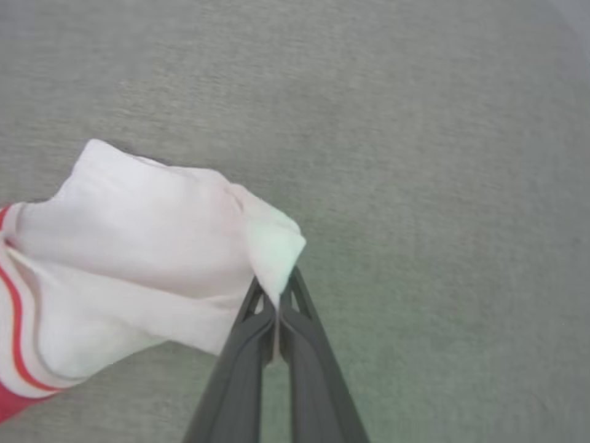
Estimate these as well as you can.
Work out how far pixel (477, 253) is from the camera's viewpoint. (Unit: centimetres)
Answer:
18.7
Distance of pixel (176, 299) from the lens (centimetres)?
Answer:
13.6
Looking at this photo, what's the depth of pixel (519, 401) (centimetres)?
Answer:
17.2
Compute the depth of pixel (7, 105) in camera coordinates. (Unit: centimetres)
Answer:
15.9
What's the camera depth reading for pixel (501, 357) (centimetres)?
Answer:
17.5
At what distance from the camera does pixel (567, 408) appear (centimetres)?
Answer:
17.7
